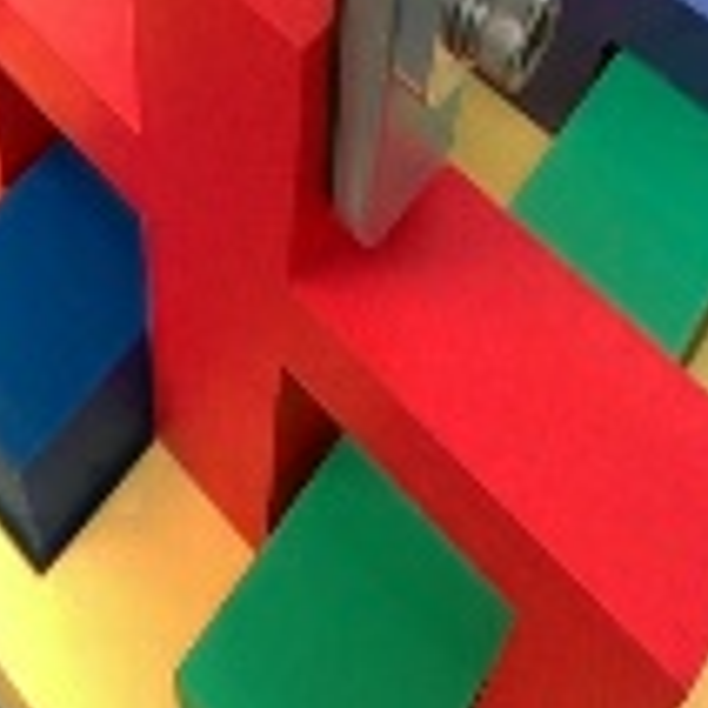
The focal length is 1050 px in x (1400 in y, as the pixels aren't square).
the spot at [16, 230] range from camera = 188 mm.
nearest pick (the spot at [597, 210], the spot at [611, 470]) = The spot at [611, 470].
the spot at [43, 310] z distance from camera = 182 mm.
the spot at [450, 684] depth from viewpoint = 161 mm.
